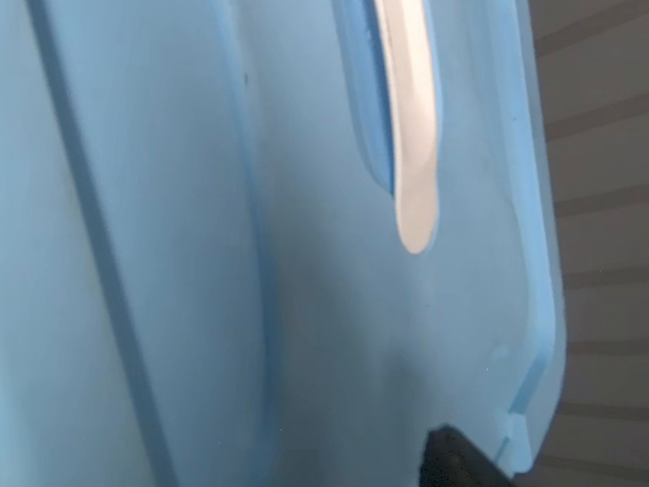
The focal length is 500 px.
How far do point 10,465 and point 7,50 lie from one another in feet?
0.144

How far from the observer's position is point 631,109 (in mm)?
373

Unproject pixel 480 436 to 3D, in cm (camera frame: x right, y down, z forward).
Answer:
(4.7, 5.6, 18.5)

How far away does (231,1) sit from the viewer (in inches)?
3.10

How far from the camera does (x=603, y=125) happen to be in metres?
0.385

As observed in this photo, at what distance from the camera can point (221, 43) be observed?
0.077 m

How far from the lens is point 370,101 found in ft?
0.412

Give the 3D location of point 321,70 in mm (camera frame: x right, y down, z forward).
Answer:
(-1, -35, 107)

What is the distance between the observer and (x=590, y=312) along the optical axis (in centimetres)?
45.9

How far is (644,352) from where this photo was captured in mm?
454

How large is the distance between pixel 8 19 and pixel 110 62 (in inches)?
0.52

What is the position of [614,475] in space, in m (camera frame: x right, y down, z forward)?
(0.237, 0.178, 0.523)

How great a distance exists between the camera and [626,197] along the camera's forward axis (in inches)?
15.85

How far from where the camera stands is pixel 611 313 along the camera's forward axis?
1.483 feet
